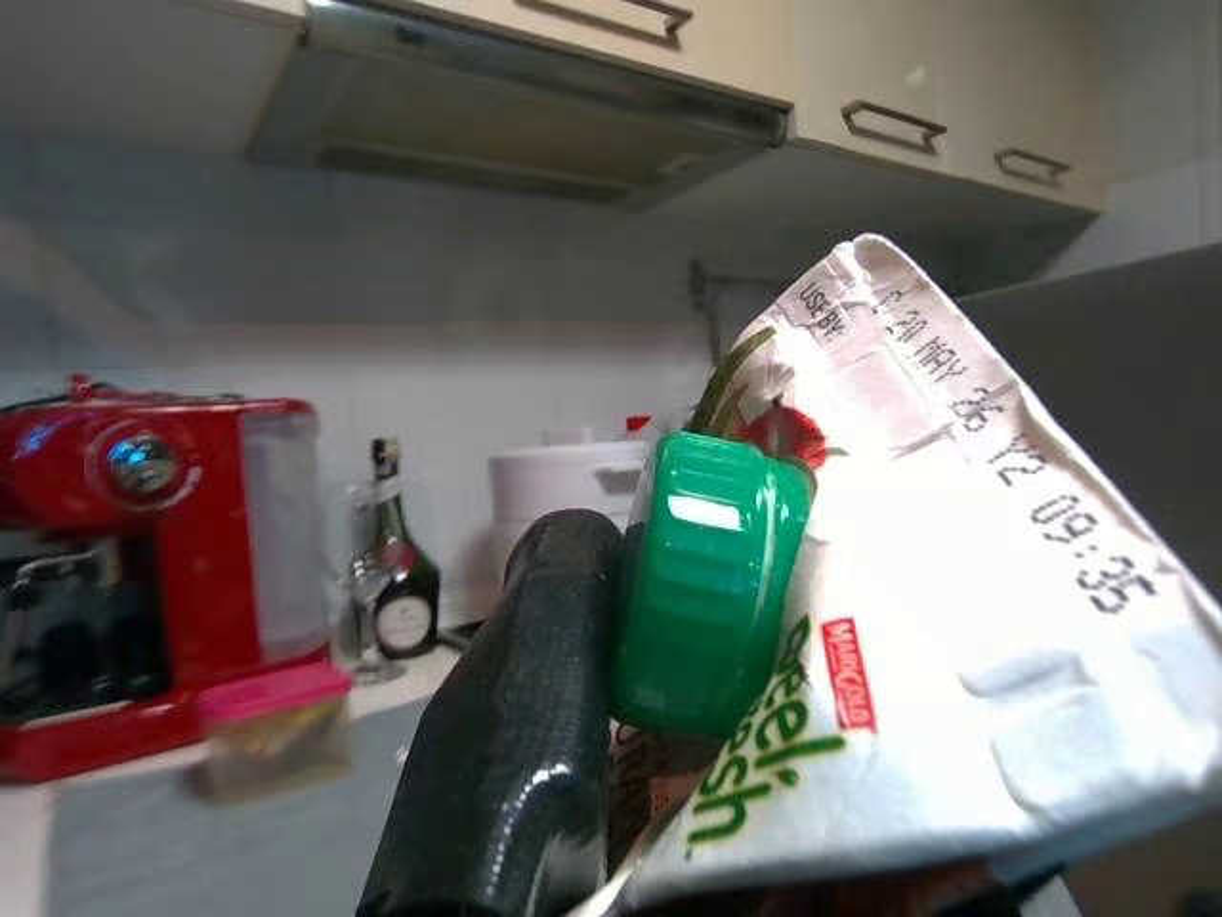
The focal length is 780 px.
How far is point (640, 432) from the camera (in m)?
1.07
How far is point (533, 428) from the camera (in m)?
1.07
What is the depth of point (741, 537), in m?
0.07
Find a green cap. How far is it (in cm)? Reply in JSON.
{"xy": [695, 585], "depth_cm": 6.8}
